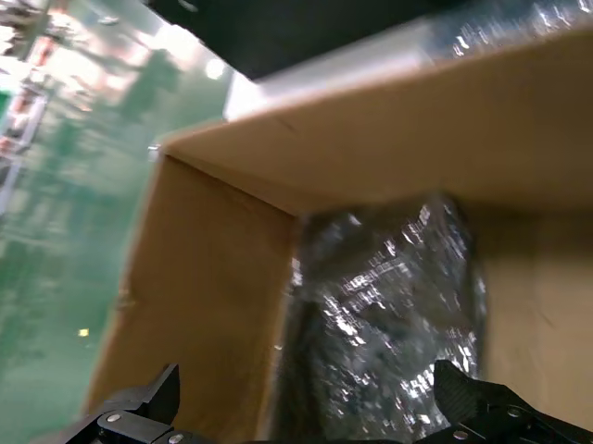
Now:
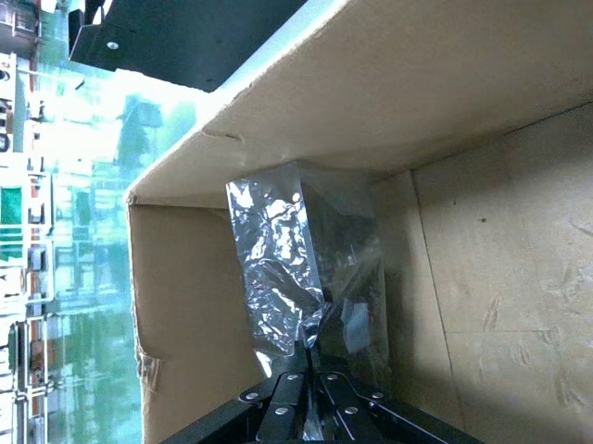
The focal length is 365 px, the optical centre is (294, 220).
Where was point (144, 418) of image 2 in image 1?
[102, 351]
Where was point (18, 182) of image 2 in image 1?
[9, 90]
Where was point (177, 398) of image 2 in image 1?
[139, 343]
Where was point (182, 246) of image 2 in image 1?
[193, 208]
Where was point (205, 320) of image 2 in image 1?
[188, 282]
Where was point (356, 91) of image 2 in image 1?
[415, 133]
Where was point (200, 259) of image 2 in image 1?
[204, 226]
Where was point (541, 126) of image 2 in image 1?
[539, 221]
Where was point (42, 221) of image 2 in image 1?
[18, 137]
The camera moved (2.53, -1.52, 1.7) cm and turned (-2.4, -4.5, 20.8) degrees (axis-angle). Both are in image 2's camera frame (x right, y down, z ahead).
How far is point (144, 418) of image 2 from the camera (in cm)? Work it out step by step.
Match in image 1: (102, 351)
Lens distortion: small
Without the rotation = (102, 351) rotated by (2.4, 4.5, -20.8) degrees = (192, 382)
Shift in x = 192 - 144 = 48 px
Pixels from centre = 192 - 294 = -102 px
Depth = (focal length × move right - pixels from centre × move ahead) / shift = (365 × 2.53 - (-102) × 1.7) / 48 = (923.45 - (-173.4)) / 48 = 1096.85 / 48 = 22.9 cm
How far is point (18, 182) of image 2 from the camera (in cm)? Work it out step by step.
Match in image 1: (9, 90)
Lens distortion: small
Without the rotation = (9, 90) rotated by (2.4, 4.5, -20.8) degrees = (22, 181)
Shift in x = 22 - 18 = 4 px, too small to triangulate
Estimated depth ≈ 532.1 cm
